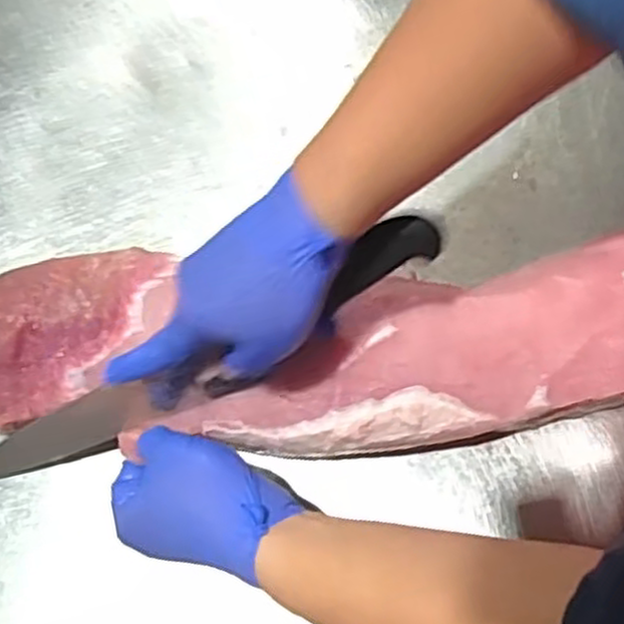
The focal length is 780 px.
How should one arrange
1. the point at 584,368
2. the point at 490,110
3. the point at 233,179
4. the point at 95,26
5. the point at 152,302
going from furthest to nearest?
the point at 95,26 > the point at 233,179 > the point at 152,302 > the point at 584,368 > the point at 490,110

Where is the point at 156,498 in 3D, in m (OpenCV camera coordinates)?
(-0.085, 0.103, 0.430)

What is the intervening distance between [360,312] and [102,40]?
1.123 ft

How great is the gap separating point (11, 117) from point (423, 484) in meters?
0.424

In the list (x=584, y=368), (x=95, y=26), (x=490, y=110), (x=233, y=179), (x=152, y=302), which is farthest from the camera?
(x=95, y=26)

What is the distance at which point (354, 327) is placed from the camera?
0.477 meters

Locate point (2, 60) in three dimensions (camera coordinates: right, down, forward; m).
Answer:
(-0.244, -0.198, 0.654)

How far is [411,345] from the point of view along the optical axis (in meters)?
0.474

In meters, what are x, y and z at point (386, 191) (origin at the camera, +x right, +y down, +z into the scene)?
(0.036, -0.056, 0.370)

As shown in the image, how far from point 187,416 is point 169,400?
0.80 inches

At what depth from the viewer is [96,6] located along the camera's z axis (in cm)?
66.8

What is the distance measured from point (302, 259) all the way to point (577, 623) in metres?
0.203

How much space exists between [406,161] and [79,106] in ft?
1.198

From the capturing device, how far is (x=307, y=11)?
653 millimetres

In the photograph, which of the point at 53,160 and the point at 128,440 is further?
the point at 53,160

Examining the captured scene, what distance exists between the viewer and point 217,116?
62.0 cm

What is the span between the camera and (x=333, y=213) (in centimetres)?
37.7

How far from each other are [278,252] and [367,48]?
1.013 ft

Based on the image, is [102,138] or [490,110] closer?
[490,110]

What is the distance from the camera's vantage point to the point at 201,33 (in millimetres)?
654

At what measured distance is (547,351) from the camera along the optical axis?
0.468 metres

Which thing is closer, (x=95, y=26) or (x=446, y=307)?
(x=446, y=307)

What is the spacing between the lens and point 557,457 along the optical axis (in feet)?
1.616
